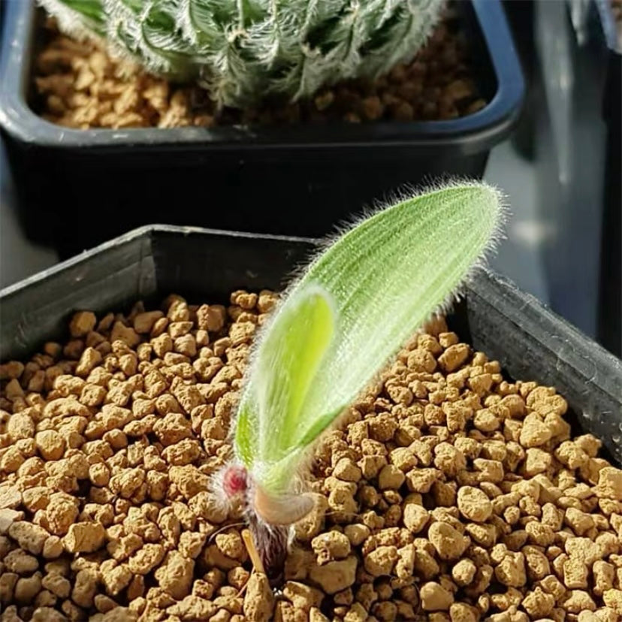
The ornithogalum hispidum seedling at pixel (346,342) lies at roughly 195 millimeters from the camera.
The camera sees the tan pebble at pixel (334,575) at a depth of 212 millimeters.
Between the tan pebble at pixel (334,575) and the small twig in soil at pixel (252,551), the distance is 11 millimeters.
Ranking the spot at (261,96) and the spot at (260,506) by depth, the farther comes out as the spot at (261,96).
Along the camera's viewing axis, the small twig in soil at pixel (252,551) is 213 millimeters out.
